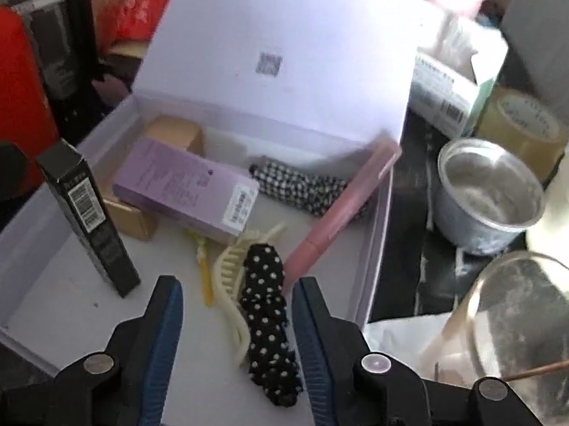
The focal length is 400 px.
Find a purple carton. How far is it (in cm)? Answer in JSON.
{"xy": [181, 187], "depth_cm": 25.8}
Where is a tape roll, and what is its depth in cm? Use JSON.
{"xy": [524, 123], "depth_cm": 33.2}
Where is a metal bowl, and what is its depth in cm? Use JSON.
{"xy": [489, 194], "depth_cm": 29.9}
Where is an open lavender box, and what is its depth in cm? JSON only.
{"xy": [39, 304], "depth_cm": 24.7}
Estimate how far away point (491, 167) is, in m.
0.289
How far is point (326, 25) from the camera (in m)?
0.300
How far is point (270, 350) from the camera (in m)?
0.205
